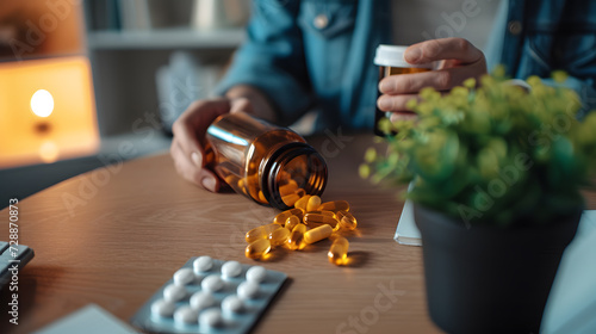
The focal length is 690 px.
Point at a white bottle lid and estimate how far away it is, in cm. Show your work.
Position in the image: (395, 57)
Edges: (377, 53), (432, 67)
Size in pixels = sqrt((432 - 377)**2 + (67 - 53)**2) = 57 px
Physical size ~ 4.7 cm
Depth = focal length * physical size / size in pixels = 690 * 4.7 / 57 = 56.9 cm
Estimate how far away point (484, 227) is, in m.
0.36
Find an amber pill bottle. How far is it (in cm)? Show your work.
Position in the image: (264, 160)
Edges: (206, 133), (323, 189)
Size in pixels = sqrt((323 - 206)**2 + (189 - 133)**2) = 130 px
Physical size ~ 10.0 cm
Depth = focal length * physical size / size in pixels = 690 * 10.0 / 130 = 53.1 cm
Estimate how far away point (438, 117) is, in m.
0.37
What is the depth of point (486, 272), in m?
0.37
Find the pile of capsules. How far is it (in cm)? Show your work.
Position in the image: (305, 229)
Edges: (247, 240), (355, 220)
Size in pixels = sqrt((355 - 247)**2 + (240 - 220)**2) = 110 px
Physical size ~ 8.0 cm
Depth = focal length * physical size / size in pixels = 690 * 8.0 / 110 = 50.2 cm
